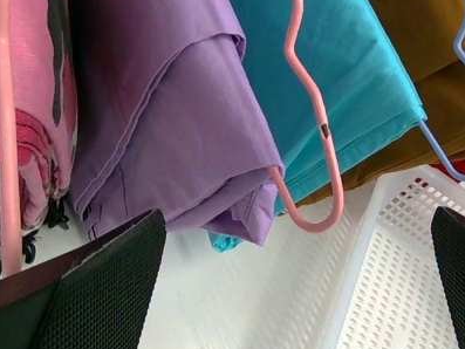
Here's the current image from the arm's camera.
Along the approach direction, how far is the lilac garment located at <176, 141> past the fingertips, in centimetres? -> Around 8.7 cm to go.
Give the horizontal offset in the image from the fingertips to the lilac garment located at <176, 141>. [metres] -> 0.066 m left to line up with the lilac garment located at <176, 141>.
